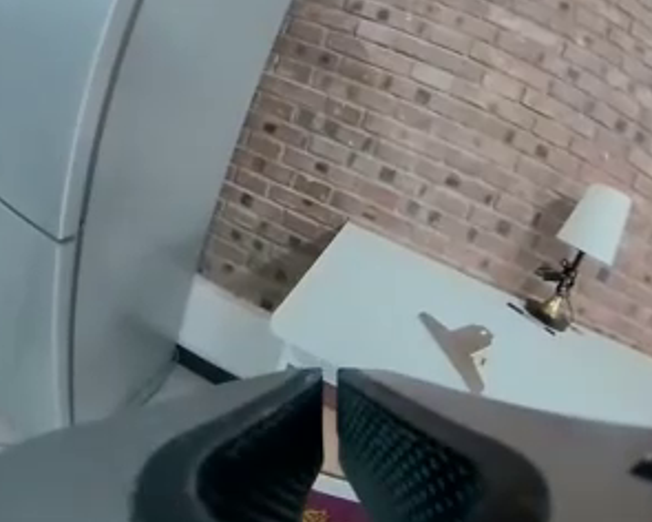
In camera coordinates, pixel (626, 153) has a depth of 734mm.
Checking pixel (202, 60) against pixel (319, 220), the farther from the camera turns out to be pixel (319, 220).
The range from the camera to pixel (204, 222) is 908mm.
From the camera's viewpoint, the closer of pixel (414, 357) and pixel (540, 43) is pixel (414, 357).
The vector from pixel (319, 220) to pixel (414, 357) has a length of 580mm.
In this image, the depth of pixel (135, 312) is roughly 764mm.
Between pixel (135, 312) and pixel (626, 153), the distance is 1393mm.
